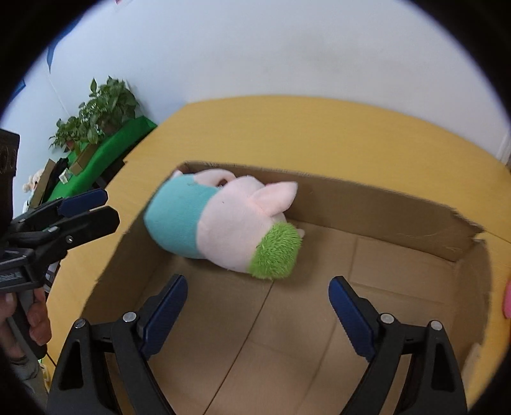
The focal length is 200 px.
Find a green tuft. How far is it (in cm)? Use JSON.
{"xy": [276, 252], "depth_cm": 18.3}
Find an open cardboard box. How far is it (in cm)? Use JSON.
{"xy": [367, 198], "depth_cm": 20.4}
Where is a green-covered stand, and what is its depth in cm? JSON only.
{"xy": [118, 142], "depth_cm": 78.2}
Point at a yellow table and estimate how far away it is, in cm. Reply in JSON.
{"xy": [319, 134], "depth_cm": 39.1}
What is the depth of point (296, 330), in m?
0.187
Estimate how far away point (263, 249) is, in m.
0.184
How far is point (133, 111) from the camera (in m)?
0.783
